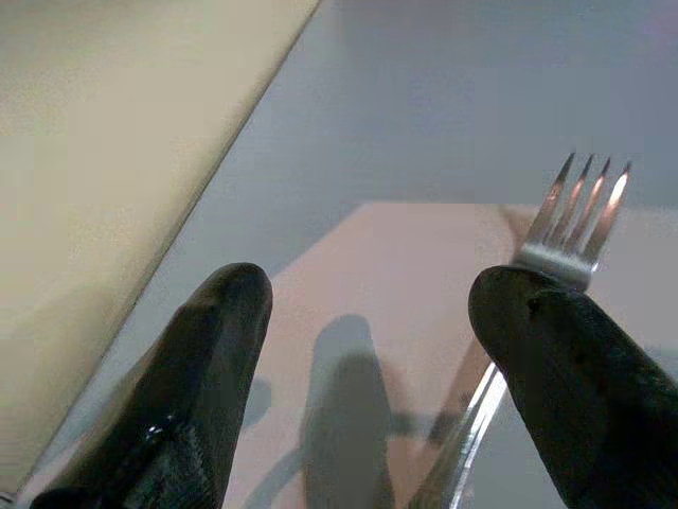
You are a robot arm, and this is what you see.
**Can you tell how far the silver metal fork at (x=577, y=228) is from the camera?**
about 16.0 centimetres

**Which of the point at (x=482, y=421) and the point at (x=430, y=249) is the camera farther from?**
the point at (x=430, y=249)

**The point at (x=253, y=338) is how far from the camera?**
about 9.0 centimetres

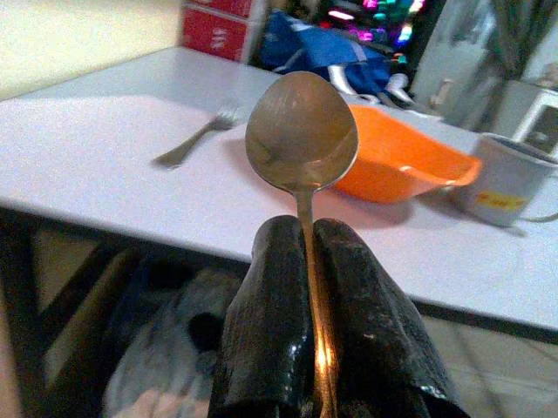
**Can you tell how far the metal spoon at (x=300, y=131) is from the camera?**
about 12.9 centimetres

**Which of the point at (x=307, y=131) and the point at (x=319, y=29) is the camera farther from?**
the point at (x=319, y=29)

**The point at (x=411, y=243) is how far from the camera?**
about 29.8 centimetres

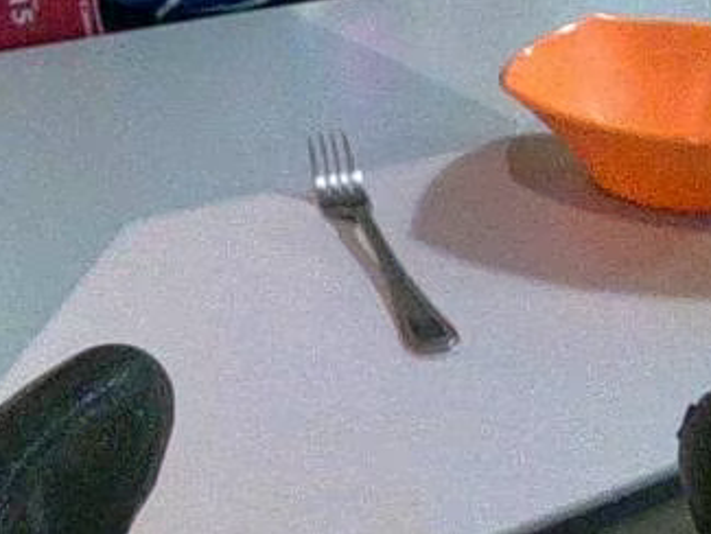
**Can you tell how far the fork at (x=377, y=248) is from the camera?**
about 39.5 centimetres

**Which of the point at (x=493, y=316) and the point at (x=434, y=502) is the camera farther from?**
the point at (x=493, y=316)

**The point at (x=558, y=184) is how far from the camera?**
about 44.9 centimetres

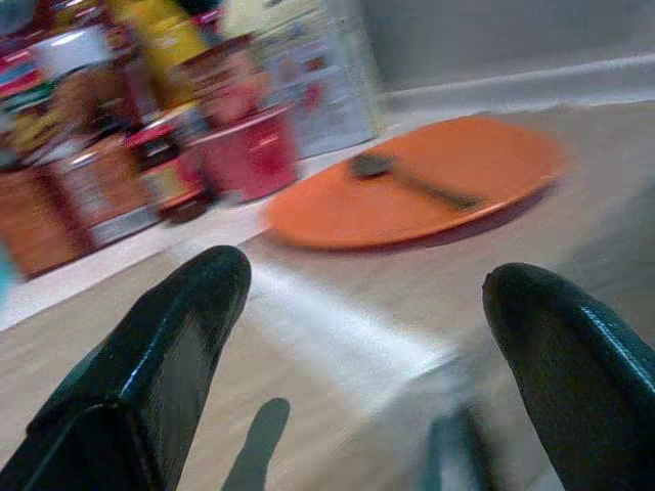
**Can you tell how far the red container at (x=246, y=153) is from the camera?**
about 42.5 centimetres

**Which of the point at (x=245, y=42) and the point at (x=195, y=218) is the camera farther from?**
the point at (x=195, y=218)

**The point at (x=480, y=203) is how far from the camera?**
about 24.9 centimetres

